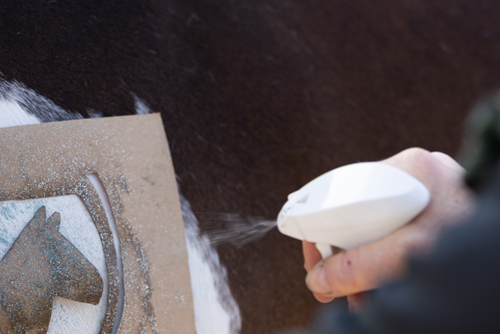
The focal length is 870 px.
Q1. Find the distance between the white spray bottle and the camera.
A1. about 56.0 centimetres

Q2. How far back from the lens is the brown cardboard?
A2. about 65.0 centimetres

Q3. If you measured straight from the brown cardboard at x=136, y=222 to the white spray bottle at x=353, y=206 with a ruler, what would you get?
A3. about 17.1 centimetres

